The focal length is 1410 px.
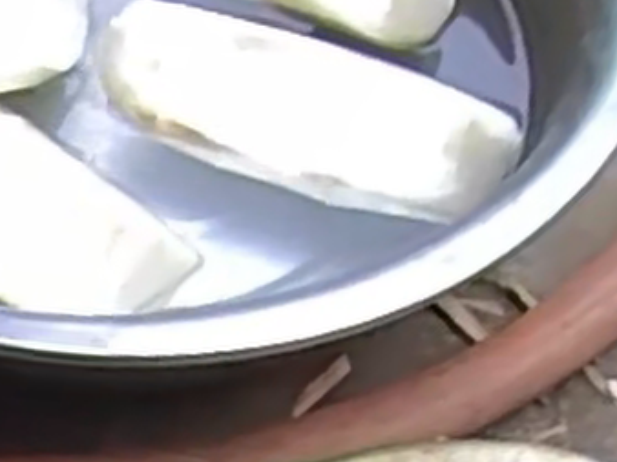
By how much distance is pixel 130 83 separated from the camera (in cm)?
48.5

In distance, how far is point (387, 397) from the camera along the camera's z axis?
47.7 cm

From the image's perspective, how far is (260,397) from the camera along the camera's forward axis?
475 mm

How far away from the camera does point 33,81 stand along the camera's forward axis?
482 millimetres

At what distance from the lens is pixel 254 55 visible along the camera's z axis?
50.4 cm

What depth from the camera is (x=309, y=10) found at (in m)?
0.519

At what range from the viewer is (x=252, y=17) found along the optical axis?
20.18 inches

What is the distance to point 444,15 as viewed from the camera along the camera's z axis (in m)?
0.506
